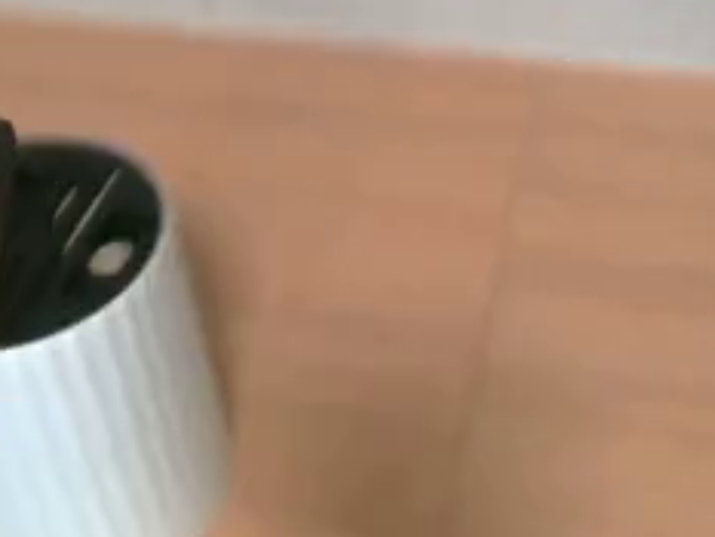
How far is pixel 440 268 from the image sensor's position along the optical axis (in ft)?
2.362

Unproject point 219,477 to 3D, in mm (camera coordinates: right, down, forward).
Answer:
(-77, 116, 573)

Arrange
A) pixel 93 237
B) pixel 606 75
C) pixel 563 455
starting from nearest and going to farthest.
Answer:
pixel 93 237 < pixel 563 455 < pixel 606 75

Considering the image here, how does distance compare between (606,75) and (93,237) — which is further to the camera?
(606,75)

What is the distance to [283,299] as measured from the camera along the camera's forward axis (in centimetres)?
70.5

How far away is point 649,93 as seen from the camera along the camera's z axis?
0.857 meters

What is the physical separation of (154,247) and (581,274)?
351 mm

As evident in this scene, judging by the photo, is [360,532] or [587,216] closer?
[360,532]

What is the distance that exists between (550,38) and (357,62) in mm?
177

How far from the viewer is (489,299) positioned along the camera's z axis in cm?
69.5

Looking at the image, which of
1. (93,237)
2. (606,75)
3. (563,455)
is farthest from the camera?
(606,75)

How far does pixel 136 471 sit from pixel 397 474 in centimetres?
17.5

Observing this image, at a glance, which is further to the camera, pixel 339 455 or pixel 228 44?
pixel 228 44

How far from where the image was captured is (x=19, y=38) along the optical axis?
987 millimetres

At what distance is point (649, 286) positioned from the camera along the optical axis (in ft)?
2.282

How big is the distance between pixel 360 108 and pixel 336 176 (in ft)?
0.307

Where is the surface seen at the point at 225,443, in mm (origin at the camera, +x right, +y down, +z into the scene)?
(-77, 100, 591)

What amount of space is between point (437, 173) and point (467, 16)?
0.524ft

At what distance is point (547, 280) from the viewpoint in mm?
703

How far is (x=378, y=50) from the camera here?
3.008 feet

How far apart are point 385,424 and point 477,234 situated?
7.29 inches

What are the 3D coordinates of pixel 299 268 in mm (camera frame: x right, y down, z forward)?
(-42, -1, 728)

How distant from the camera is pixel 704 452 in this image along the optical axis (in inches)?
23.47
